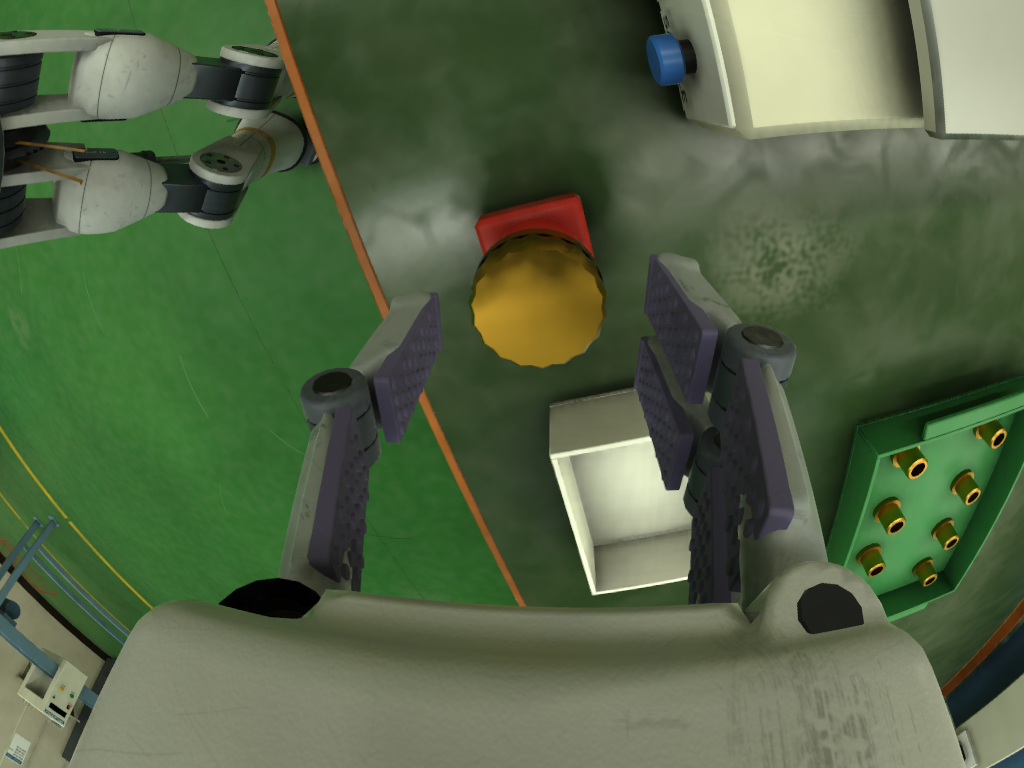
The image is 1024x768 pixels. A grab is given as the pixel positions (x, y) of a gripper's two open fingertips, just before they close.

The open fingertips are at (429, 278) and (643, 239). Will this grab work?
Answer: Yes

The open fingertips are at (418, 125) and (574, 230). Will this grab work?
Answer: No

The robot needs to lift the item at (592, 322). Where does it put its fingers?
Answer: [[450, 273], [626, 280]]

